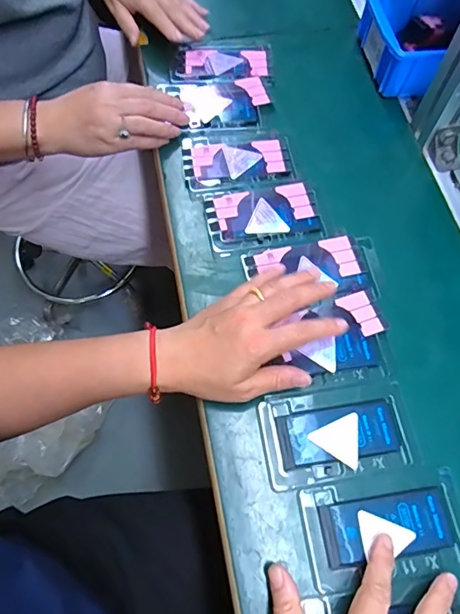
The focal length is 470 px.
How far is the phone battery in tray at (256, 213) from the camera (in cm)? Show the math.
Opposite edges: (207, 227), (315, 200)
Actual size ≈ 11.6 cm
Size in the image = √((315 − 207)² + (227 − 200)²) = 111 px
Distance from the camera = focal length × actual size ÷ size in the image = 470 × 11.6 ÷ 111 = 49.1 cm
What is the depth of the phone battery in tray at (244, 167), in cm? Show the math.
Opposite edges: (182, 167), (289, 151)
Actual size ≈ 11.8 cm
Size in the image = √((289 − 182)² + (167 − 151)²) = 108 px
Distance from the camera = focal length × actual size ÷ size in the image = 470 × 11.8 ÷ 108 = 51.4 cm
